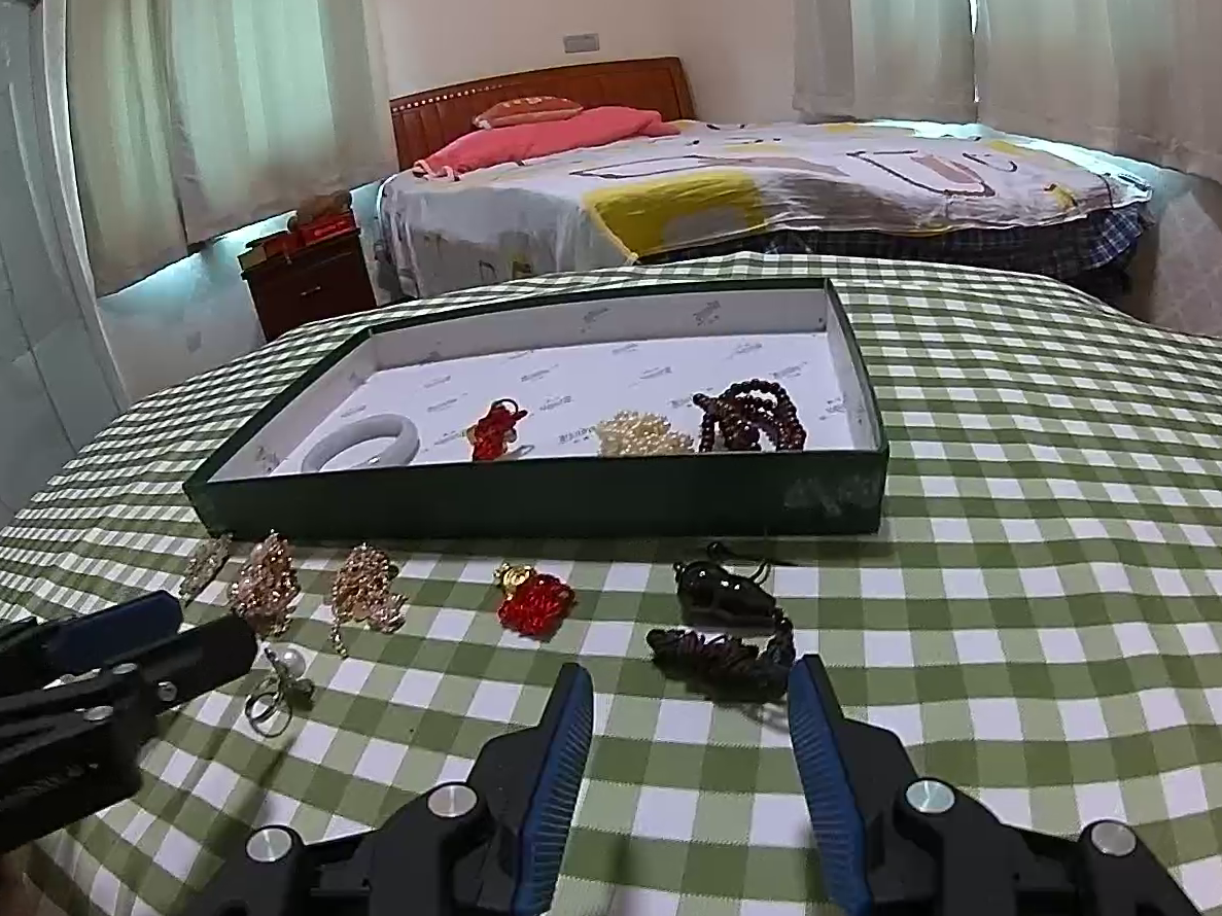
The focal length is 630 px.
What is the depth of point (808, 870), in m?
0.128
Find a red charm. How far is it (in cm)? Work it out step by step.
Position in the image: (537, 601)
Edges: (519, 632), (540, 573)
Size in the image = sqrt((540 - 519)^2 + (632 - 573)^2) = 63 px
Physical size ≈ 2.1 cm
Distance from the camera = focal length * physical size / size in the image = 630 * 2.1 / 63 = 21.0 cm
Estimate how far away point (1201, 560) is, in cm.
18.6
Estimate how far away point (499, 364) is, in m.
0.388
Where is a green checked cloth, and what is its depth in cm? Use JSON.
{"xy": [1138, 588], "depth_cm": 18.1}
